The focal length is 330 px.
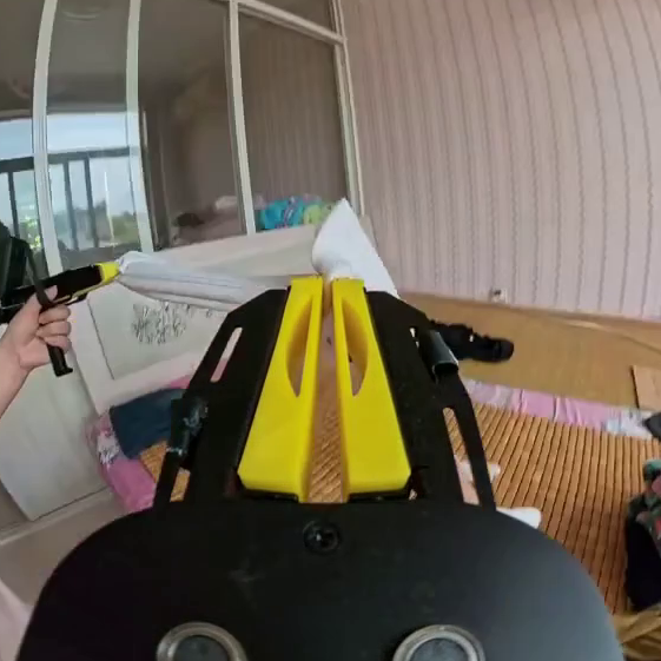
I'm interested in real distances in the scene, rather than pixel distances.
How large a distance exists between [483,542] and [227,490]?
0.157 ft

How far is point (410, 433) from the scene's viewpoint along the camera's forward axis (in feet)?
0.230

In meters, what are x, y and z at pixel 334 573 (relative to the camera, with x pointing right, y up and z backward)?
(0.001, -0.038, -0.045)

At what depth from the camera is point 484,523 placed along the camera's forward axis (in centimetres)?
5.0

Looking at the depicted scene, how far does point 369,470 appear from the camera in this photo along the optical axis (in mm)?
64

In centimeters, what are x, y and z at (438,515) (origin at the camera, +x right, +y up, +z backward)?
(1.8, -3.2, -5.1)

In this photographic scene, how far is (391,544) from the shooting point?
0.048 m

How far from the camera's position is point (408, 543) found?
48 mm

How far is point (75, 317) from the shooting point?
1.019m

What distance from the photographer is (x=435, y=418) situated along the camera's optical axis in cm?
7.2

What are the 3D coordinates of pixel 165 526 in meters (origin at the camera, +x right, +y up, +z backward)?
(-0.028, -0.035, -0.049)

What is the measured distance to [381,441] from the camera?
69mm

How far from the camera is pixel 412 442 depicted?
6.9cm

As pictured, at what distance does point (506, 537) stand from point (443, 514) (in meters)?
0.012
